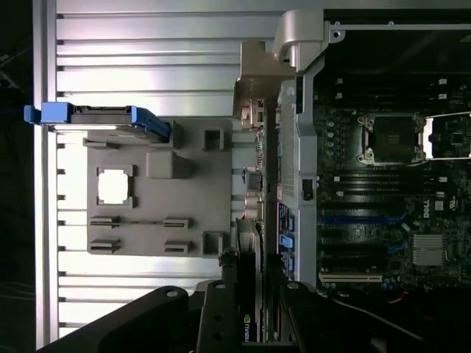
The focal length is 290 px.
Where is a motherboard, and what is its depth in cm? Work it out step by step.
Pixel: (394, 132)
Edges: (392, 75), (392, 288)
Size in the image = 288 - 75 = 213 px
True size ~ 30.7 cm
Depth = focal length * true size / size in the image = 290 * 30.7 / 213 = 41.8 cm
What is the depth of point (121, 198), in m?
0.421
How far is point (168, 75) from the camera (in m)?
0.438
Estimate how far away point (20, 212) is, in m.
1.298
